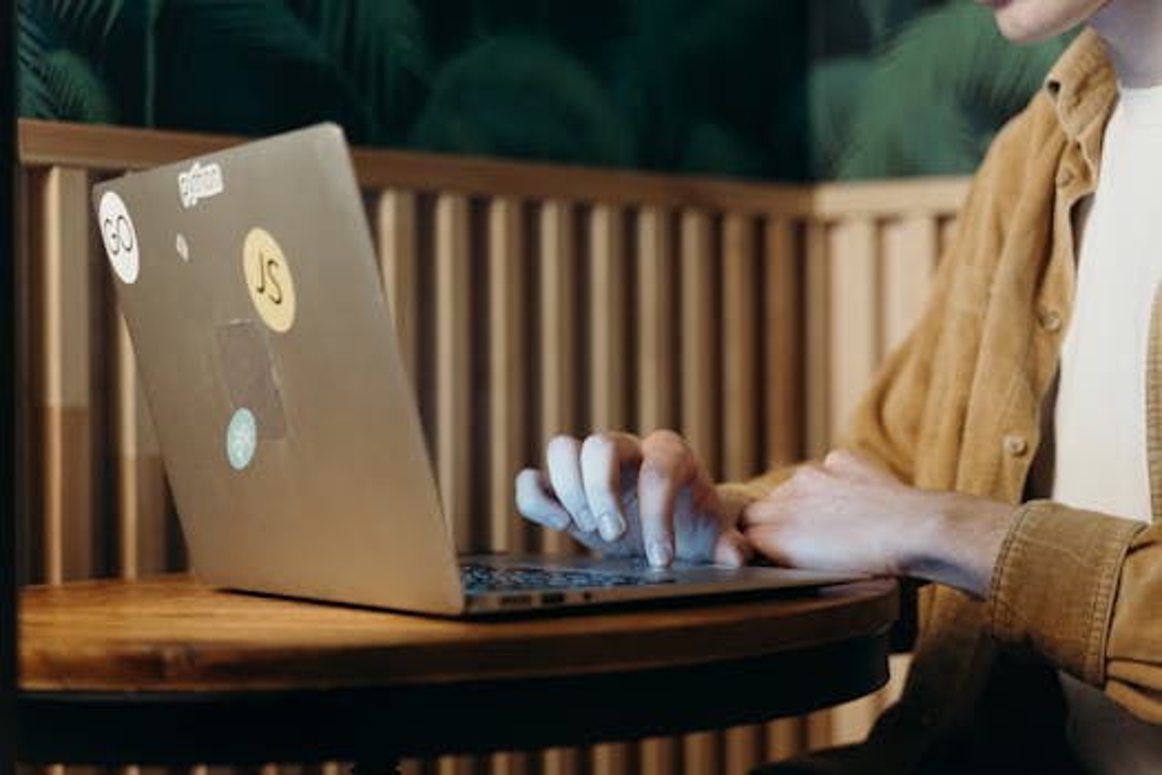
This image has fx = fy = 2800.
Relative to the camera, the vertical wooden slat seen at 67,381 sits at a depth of one hundred seventy-five centimetres.
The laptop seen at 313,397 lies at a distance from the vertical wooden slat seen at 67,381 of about fifty-six centimetres.
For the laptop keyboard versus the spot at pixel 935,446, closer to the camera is the laptop keyboard.
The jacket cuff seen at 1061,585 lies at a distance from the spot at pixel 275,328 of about forty-one centimetres.
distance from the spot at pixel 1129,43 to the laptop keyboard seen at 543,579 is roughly fifty-six centimetres
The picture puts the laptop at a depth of one hundred twenty-three centimetres.
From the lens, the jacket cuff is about one hundred thirty-seven centimetres away.
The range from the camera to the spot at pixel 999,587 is one hundred thirty-nine centimetres.
